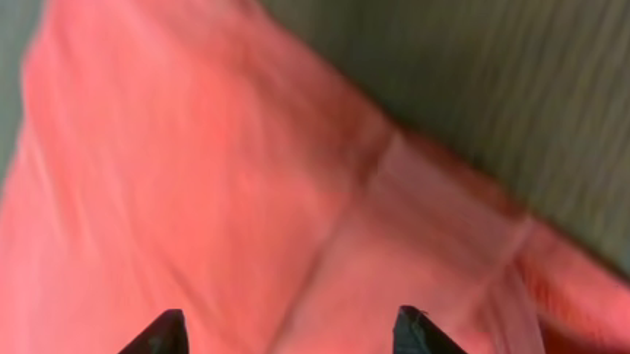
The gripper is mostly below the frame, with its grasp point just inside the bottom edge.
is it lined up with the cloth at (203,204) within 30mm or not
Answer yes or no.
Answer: no
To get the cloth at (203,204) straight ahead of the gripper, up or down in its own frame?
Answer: down
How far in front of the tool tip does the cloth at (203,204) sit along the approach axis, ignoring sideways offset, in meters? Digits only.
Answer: 0.125
